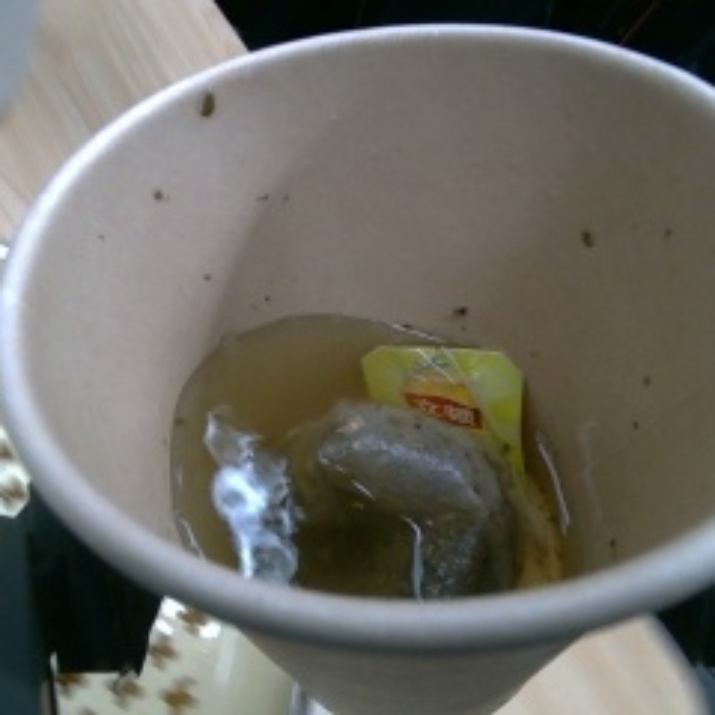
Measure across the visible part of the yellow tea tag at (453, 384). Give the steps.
Real size ≈ 3.0 cm
Edge pixels: (383, 349), (518, 417)
Size in pixels = √((518 − 383)² + (417 − 349)²) = 151 px
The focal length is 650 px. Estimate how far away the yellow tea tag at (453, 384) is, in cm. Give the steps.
Depth = focal length × real size ÷ size in pixels = 650 × 3.0 ÷ 151 = 12.9 cm
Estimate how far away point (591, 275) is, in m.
0.10
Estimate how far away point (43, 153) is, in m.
0.37
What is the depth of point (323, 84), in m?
0.09
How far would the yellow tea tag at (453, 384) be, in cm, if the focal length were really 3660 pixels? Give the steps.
Depth = focal length × real size ÷ size in pixels = 3660 × 3.0 ÷ 151 = 72.7 cm
